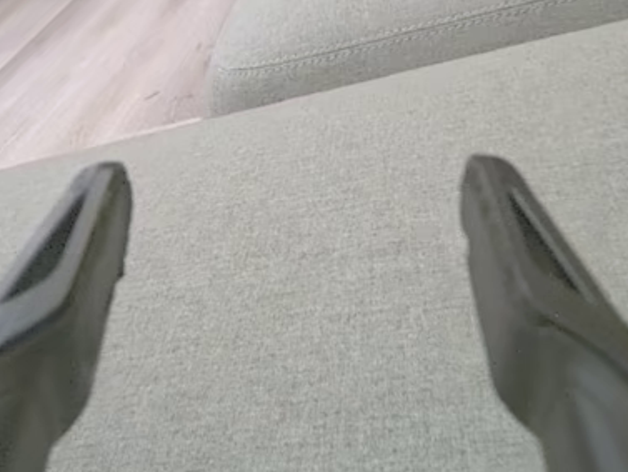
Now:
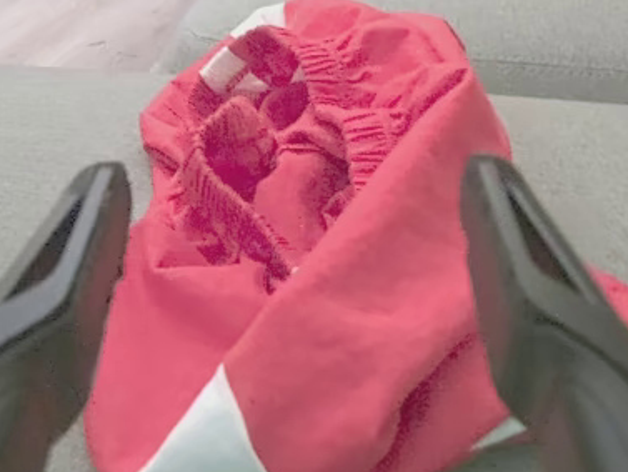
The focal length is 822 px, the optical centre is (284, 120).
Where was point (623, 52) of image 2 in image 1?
out of view
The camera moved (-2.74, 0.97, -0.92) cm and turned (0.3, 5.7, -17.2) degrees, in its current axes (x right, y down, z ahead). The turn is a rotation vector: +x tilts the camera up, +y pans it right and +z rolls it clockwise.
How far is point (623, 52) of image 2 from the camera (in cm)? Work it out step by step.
Match in image 1: out of view, so can't triangulate
Depth ≈ 61.0 cm
